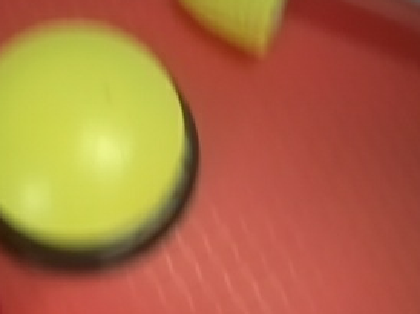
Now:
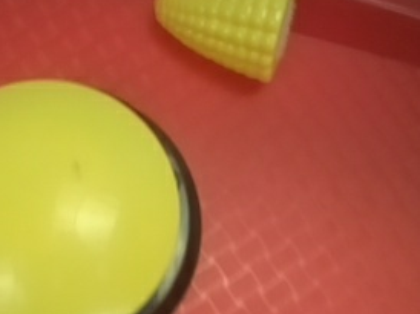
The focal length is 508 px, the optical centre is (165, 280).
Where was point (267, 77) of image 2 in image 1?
[261, 54]
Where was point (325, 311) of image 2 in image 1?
[292, 248]
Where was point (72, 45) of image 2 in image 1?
[103, 10]
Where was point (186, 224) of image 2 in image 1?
[185, 156]
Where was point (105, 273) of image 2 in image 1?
[118, 182]
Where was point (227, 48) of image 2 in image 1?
[230, 23]
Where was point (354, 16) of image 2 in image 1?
[337, 9]
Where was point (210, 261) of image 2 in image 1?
[201, 197]
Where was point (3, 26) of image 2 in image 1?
out of view
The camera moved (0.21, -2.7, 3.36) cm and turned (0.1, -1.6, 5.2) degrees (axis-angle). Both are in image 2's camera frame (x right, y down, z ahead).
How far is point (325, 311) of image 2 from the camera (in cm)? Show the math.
Same point in image 1: (292, 248)
Lens distortion: small
Corrected for the turn = (292, 248) rotated by (-0.1, 1.6, -5.2) degrees = (304, 237)
Disparity in y = 237 - 311 = -74 px
Pixels from centre = 237 - 280 = -43 px
Depth = (focal length * move down - pixels from centre * move ahead) / disparity = (508 * (-2.7) - (-43) * 3.36) / (-74) = (-1371.6 - (-144.48)) / (-74) = -1227.12 / (-74) = 16.6 cm
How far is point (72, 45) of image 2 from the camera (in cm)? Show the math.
Same point in image 1: (103, 10)
Lens distortion: too large to triangulate
Estimated depth: about 16.4 cm
